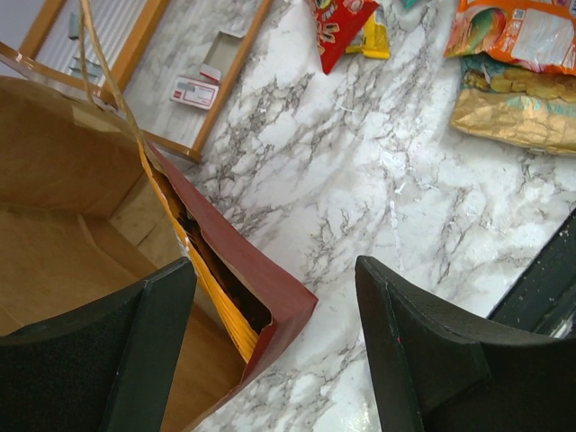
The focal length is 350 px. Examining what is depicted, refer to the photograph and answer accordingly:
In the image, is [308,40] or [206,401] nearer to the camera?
[206,401]

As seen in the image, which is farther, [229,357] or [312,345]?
[312,345]

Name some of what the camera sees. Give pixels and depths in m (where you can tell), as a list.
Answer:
- paper bag (280, 301)
- marble table (378, 180): 0.467 m

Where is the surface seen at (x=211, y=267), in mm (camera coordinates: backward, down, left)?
(-220, 29, 49)

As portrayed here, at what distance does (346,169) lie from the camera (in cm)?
47.7

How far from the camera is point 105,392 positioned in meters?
0.077

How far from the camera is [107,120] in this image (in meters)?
0.277

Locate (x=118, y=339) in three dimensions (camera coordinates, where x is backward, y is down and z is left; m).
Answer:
(-0.083, 0.028, 0.041)

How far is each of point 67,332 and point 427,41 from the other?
1.811 feet

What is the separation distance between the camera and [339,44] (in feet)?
1.524

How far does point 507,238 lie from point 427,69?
24.8cm

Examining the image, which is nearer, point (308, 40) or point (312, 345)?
point (312, 345)

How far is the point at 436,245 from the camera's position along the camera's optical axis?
441mm

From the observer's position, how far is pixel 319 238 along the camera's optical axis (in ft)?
1.532

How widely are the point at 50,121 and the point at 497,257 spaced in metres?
0.513

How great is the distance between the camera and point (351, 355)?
0.436 meters

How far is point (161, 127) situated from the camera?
534 millimetres

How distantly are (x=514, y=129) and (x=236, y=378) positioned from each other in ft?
1.403
